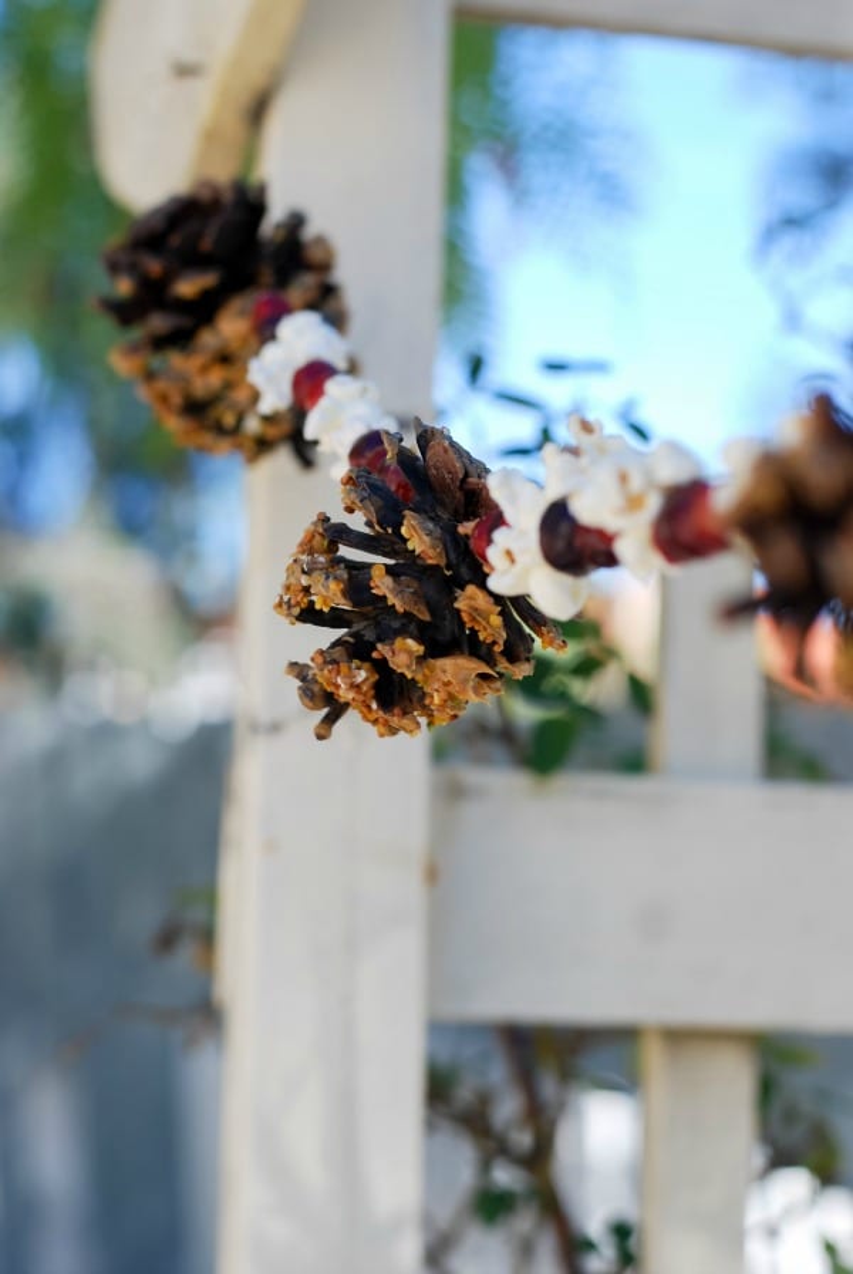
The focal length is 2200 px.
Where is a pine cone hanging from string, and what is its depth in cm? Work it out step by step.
Position in the image: (407, 593)
Endpoints: (404, 732), (421, 428)
Span in pixels = sqrt((421 - 404)^2 + (732 - 428)^2) = 304 px
True span: about 5.8 cm
Distance from the camera = focal length * true span / span in pixels = 2200 * 5.8 / 304 = 42.0 cm
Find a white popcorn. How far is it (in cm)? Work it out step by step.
Position in the image: (293, 356)
Endpoints: (258, 404), (327, 323)
Span in pixels = sqrt((327 - 258)^2 + (404 - 323)^2) = 106 px
True span: about 2.7 cm
Distance from the camera = focal length * true span / span in pixels = 2200 * 2.7 / 106 = 56.0 cm
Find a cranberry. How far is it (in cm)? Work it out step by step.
Position in the image: (690, 523)
Endpoints: (687, 560), (693, 482)
Span in pixels = sqrt((693 - 687)^2 + (560 - 482)^2) = 78 px
True span: about 1.3 cm
Distance from the camera = focal length * true span / span in pixels = 2200 * 1.3 / 78 = 36.7 cm
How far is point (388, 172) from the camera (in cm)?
69.7
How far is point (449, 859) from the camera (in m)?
0.722
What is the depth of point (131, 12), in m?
0.770
